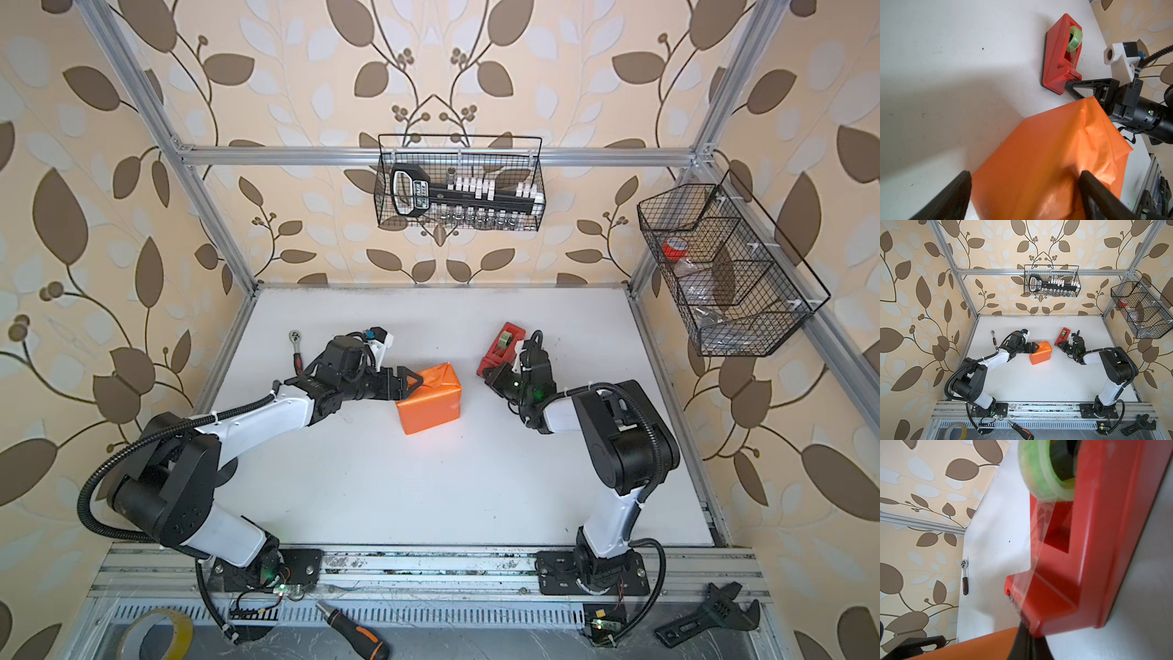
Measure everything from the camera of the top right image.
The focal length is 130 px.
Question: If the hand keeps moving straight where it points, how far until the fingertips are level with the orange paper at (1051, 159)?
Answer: Approx. 0.5in.

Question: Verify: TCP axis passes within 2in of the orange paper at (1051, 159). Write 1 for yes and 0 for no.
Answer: 1

